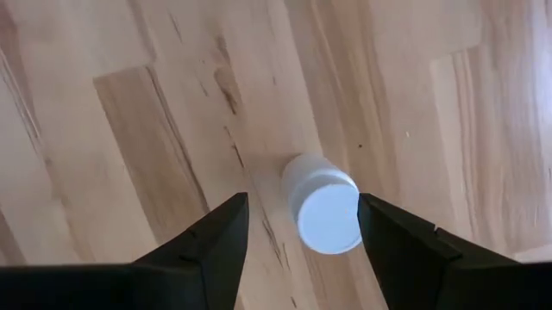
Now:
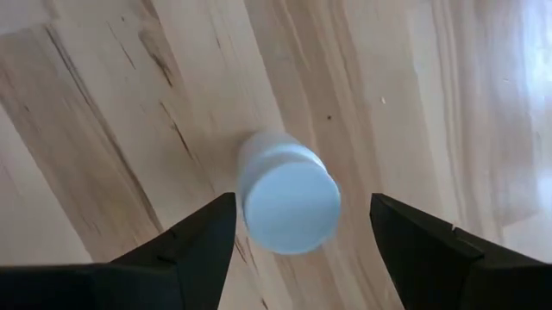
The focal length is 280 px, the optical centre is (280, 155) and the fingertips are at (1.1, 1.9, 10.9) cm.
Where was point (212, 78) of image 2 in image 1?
[267, 109]
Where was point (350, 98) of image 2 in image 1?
[379, 130]
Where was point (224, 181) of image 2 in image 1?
[270, 193]
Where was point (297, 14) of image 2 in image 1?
[339, 60]
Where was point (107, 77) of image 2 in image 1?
[186, 105]
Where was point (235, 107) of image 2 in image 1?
[283, 133]
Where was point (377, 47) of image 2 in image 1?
[403, 88]
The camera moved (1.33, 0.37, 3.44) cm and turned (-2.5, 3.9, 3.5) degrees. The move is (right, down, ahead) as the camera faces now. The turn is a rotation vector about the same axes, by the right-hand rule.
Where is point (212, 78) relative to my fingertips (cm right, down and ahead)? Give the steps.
In image 1: (267, 109)
Lens distortion: small
Without the rotation = (267, 109) rotated by (2.5, -3.9, -3.5) degrees = (244, 98)
Disparity in x = 244 - 212 = 32 px
Pixels from centre = 244 - 280 = -36 px
Depth = (focal length * move right - pixels from centre * move ahead) / disparity = (280 * 1.33 - (-36) * 3.44) / 32 = (372.4 - (-123.84)) / 32 = 496.24 / 32 = 15.5 cm
Right of the camera = (x - centre x) * depth / focal length = (212 - 280) * 15.5 / 280 = -3.8 cm
Down from the camera = (y - centre y) * depth / focal length = (78 - 155) * 15.5 / 280 = -4.3 cm
From the fingertips = (right, down, depth) - fingertips = (-3.8, -4.3, 15.5) - (1.1, 1.9, 10.9) = (-4.9, -6.2, 4.6) cm
Between the fingers? no
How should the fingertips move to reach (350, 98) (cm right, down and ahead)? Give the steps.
In image 1: (379, 130)
Lens distortion: small
Without the rotation = (379, 130) rotated by (2.5, -3.9, -3.5) degrees = (356, 113)
Disparity in y = 113 - 98 = 15 px
Pixels from centre = 113 - 155 = -42 px
Depth = (focal length * move down - pixels from centre * move ahead) / disparity = (280 * 0.37 - (-42) * 3.44) / 15 = (103.6 - (-144.48)) / 15 = 248.08 / 15 = 16.5 cm
Right of the camera = (x - centre x) * depth / focal length = (350 - 280) * 16.5 / 280 = 4.1 cm
Down from the camera = (y - centre y) * depth / focal length = (98 - 155) * 16.5 / 280 = -3.4 cm
From the fingertips = (right, down, depth) - fingertips = (4.1, -3.4, 16.5) - (1.1, 1.9, 10.9) = (3.0, -5.3, 5.6) cm
Between the fingers? no
